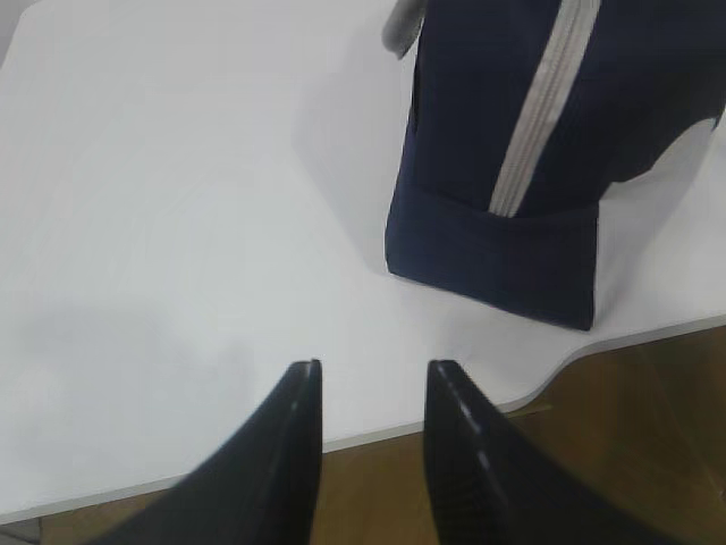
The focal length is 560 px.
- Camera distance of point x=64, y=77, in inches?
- 22.7 in
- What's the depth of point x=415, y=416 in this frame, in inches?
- 13.2 in
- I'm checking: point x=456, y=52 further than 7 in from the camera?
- yes
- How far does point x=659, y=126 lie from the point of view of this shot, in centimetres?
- 25.5 cm
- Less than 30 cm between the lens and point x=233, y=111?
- no
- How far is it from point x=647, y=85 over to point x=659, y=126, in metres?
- 0.030 m
